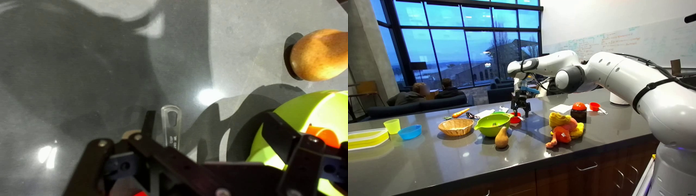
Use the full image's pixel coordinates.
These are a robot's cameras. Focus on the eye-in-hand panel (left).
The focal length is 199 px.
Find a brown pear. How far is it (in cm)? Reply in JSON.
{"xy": [317, 56], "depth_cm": 24.9}
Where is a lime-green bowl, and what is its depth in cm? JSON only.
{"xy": [294, 111], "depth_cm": 19.7}
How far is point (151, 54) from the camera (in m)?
0.213
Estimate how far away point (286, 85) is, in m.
0.294
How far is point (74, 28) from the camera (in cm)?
18.4
